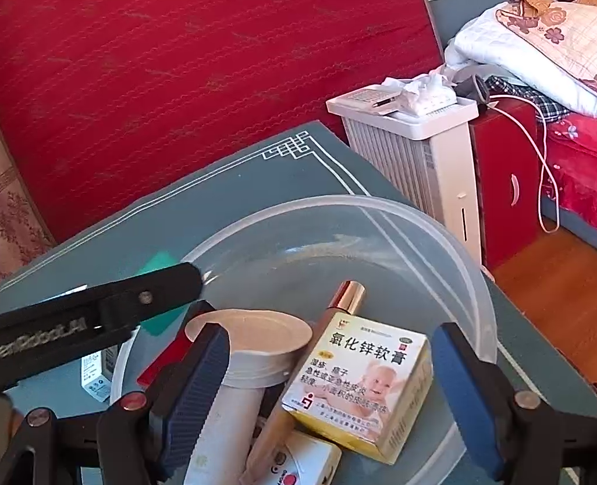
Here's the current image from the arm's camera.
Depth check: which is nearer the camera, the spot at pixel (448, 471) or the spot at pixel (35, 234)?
The spot at pixel (448, 471)
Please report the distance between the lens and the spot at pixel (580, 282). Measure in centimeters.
88.7 cm
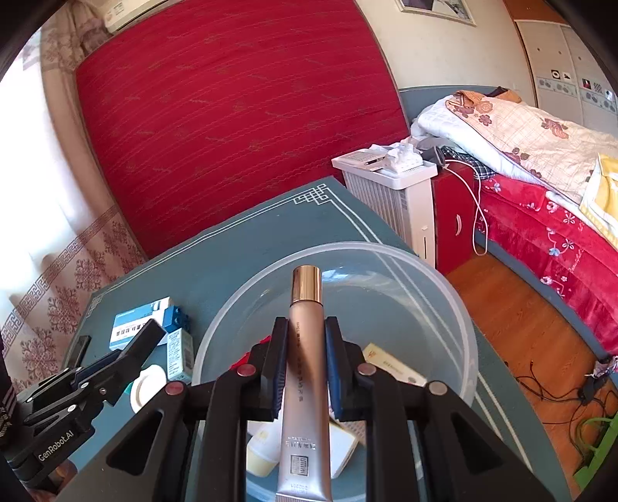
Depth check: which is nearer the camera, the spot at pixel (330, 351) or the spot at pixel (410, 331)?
The spot at pixel (330, 351)
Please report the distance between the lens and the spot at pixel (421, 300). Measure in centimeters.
18.0 cm
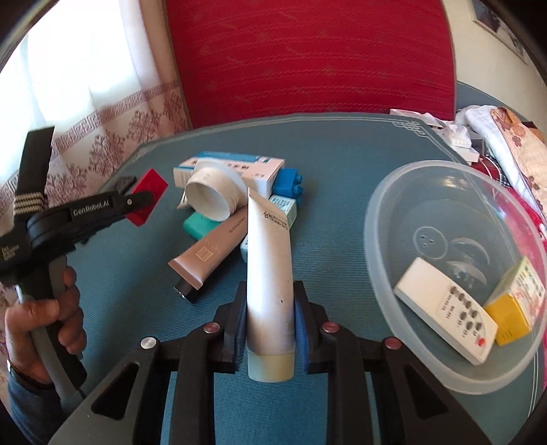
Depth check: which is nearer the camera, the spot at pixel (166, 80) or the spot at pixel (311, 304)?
The spot at pixel (311, 304)
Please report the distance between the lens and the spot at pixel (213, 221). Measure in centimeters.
20.6 cm
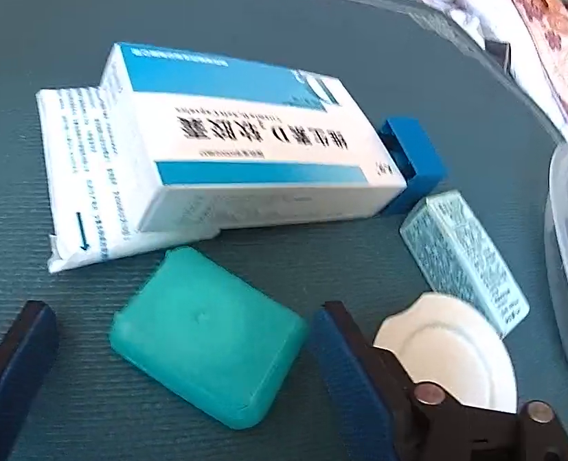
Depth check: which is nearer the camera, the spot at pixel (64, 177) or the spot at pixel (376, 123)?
The spot at pixel (64, 177)
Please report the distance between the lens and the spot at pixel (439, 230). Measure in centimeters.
16.6 cm
